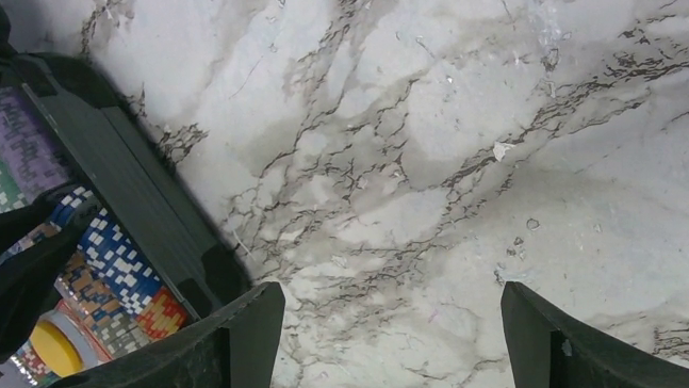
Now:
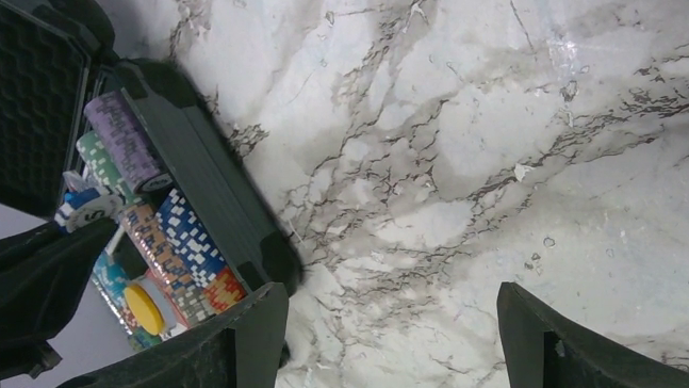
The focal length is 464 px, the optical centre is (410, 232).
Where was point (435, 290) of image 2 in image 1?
[406, 291]
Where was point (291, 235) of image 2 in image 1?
[236, 247]
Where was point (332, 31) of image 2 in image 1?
[283, 12]
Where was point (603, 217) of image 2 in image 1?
[589, 191]
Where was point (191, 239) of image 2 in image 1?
[118, 258]
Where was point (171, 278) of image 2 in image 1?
[92, 308]
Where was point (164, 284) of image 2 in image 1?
[82, 315]
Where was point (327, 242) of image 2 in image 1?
[280, 251]
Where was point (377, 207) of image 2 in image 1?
[338, 205]
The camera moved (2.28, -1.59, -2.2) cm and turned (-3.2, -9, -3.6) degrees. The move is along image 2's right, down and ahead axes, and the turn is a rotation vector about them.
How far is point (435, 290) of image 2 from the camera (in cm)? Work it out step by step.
In image 1: (406, 291)
Lens distortion: small
Without the rotation = (406, 291) rotated by (3.2, 9, 3.6) degrees = (476, 267)
Parallax in x = 476 - 435 = 41 px
Pixels from centre = 476 - 410 = 66 px
Depth = (focal length * move right - pixels from centre * move ahead) / parallax = (464 * 2.28 - 66 * (-2.2)) / 41 = (1057.92 - (-145.2)) / 41 = 1203.12 / 41 = 29.3 cm
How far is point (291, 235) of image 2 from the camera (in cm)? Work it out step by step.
In image 1: (236, 247)
Lens distortion: small
Without the rotation = (236, 247) rotated by (3.2, 9, 3.6) degrees = (315, 213)
Parallax in x = 315 - 291 = 24 px
Pixels from centre = 315 - 410 = -95 px
Depth = (focal length * move right - pixels from centre * move ahead) / parallax = (464 * 2.28 - (-95) * (-2.2)) / 24 = (1057.92 - 209) / 24 = 848.92 / 24 = 35.4 cm
